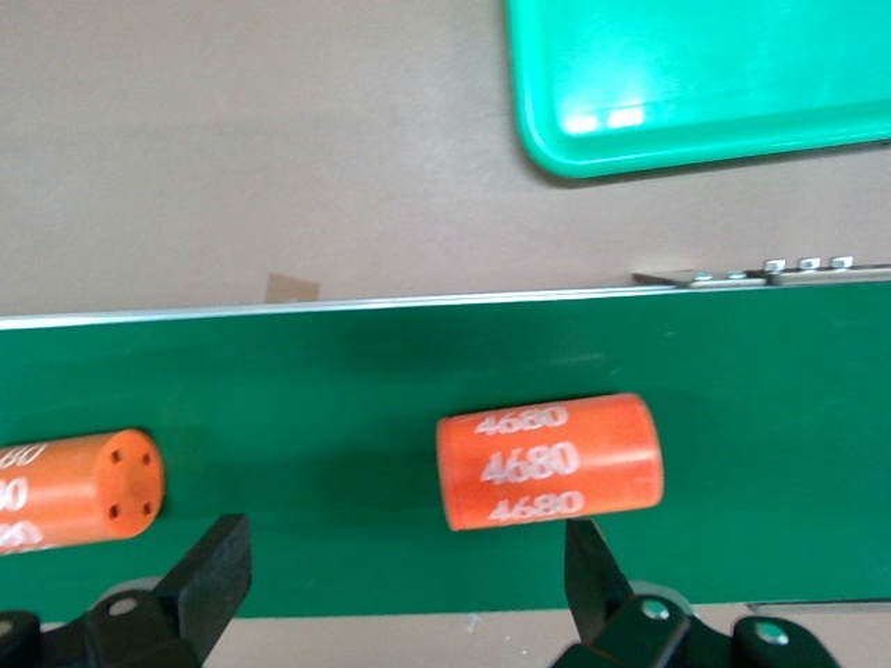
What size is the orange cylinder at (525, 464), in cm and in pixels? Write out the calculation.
Physical size ≈ 8.4 cm
Opposite edges: (440, 475), (659, 447)
Apparent size = √((659 - 440)² + (475 - 447)²) = 221 px
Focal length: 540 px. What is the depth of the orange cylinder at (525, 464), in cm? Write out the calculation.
Depth = focal length · physical size / apparent size = 540 · 8.4 / 221 = 20.5 cm
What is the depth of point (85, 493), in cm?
20.8
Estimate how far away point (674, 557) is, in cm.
24.6
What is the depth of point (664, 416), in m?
0.235
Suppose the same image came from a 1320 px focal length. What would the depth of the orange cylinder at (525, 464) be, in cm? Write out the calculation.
Depth = focal length · physical size / apparent size = 1320 · 8.4 / 221 = 50.2 cm
